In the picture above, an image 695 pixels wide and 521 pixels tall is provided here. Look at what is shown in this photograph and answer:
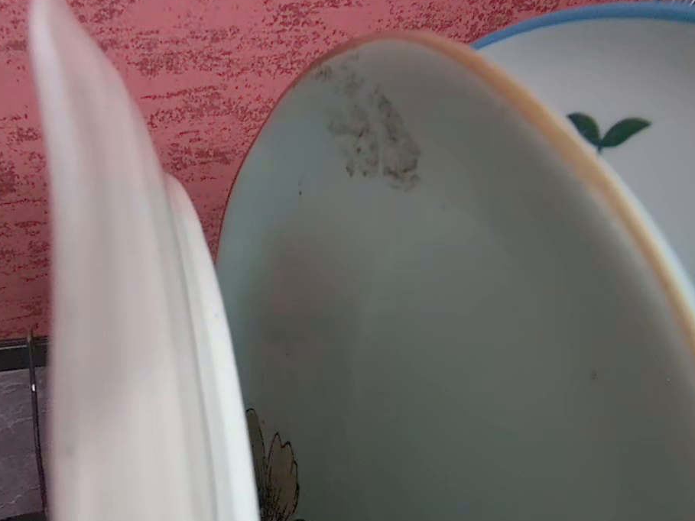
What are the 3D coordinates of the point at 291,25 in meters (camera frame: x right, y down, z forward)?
(-0.048, -0.164, 0.418)

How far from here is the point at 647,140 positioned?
11.6 centimetres

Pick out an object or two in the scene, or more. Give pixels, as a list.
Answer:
- white plate (126,435)
- green plate (483,435)

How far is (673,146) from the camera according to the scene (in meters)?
0.114

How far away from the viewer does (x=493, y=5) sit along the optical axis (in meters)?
0.522

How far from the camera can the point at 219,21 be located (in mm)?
384

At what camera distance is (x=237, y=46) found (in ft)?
1.321

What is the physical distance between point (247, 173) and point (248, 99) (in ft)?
1.078

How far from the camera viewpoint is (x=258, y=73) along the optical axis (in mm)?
426

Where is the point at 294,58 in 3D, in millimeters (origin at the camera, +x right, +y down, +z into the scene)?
(-48, -148, 437)

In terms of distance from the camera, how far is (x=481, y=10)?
1.698 ft

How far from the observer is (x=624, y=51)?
0.393 feet
